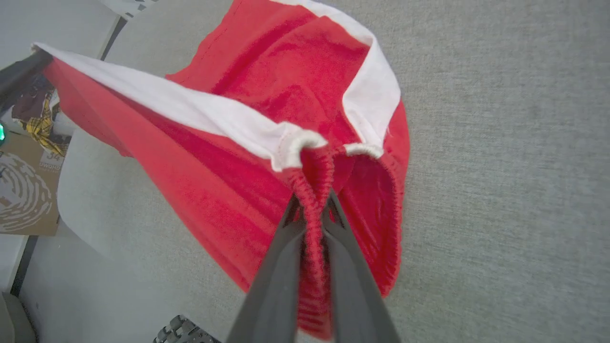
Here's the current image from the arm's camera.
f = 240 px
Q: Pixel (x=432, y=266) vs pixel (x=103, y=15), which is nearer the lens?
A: pixel (x=432, y=266)
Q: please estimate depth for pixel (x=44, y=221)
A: 109.5 cm
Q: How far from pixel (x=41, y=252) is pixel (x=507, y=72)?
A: 185.3 cm
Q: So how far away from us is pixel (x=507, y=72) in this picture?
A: 12.9 cm
